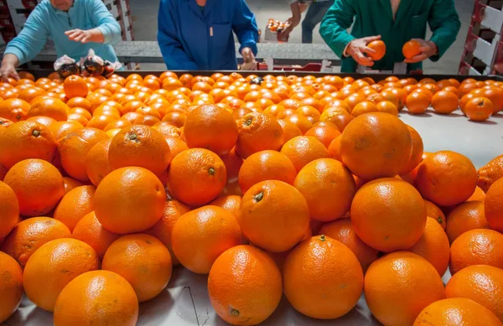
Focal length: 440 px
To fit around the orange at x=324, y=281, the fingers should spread 8cm.
